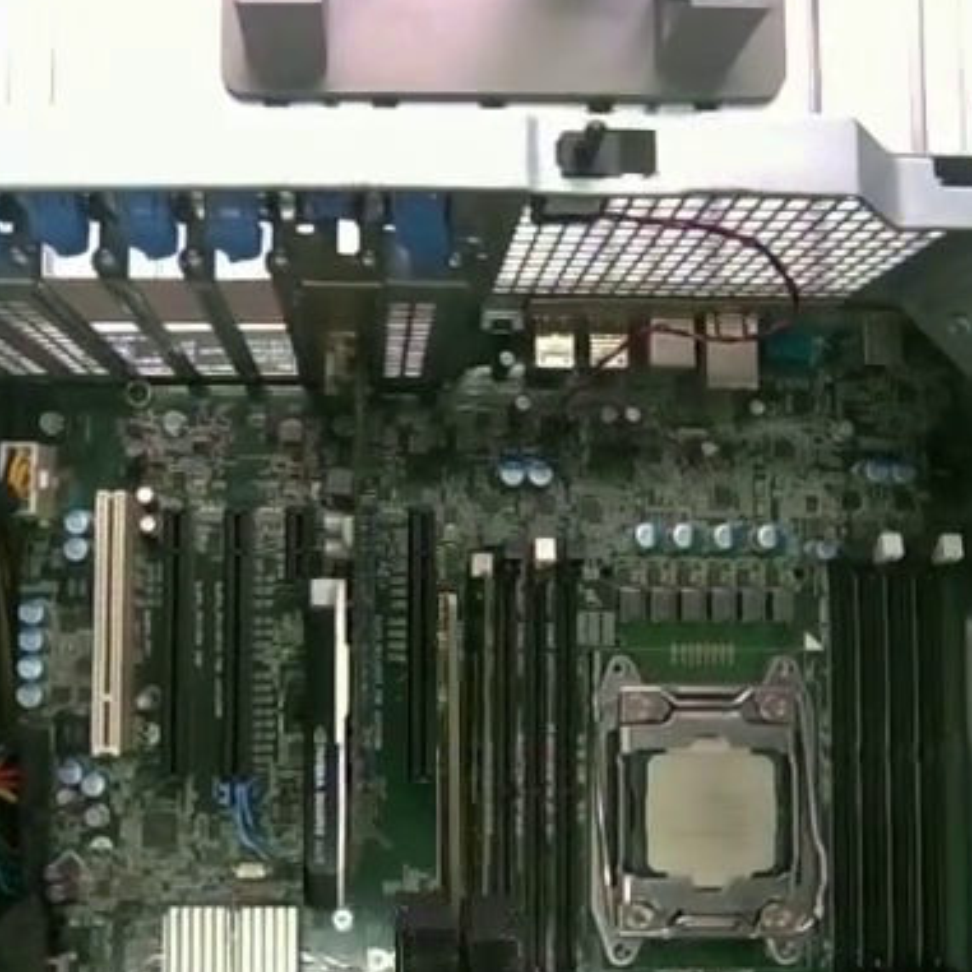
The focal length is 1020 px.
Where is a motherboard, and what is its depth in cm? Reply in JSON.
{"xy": [575, 641], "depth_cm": 34.1}
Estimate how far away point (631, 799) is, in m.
0.336
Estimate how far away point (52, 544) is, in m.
0.340
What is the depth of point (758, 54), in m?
0.369
